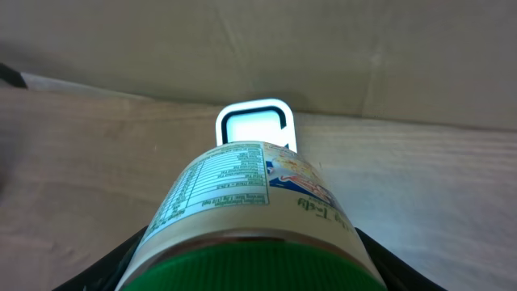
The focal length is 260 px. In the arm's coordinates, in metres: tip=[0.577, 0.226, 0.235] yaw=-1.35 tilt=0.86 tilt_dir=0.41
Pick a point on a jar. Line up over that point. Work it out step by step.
Jar: pixel (242, 194)
Spot straight below the gripper: (255, 240)
Error right in the picture: about 0.002 m
Error up in the picture: about 0.011 m
Picture right, in the arm's axes = (cos(yaw), sin(yaw)) = (cos(-1.35), sin(-1.35)) = (0.219, -0.976)
Picture up, in the arm's axes = (-sin(yaw), cos(yaw)) = (0.976, 0.219)
Move = error right * picture right + error up * picture up = 0.002 * (0.219, -0.976) + 0.011 * (0.976, 0.219) = (0.011, 0.000) m
Goal = tip + move = (0.577, 0.226) + (0.011, 0.000) = (0.588, 0.226) m
Distance to move = sqrt(0.011^2 + 0.000^2) = 0.011 m
Lined up already (within 0.02 m)? 0.011 < 0.02, so yes
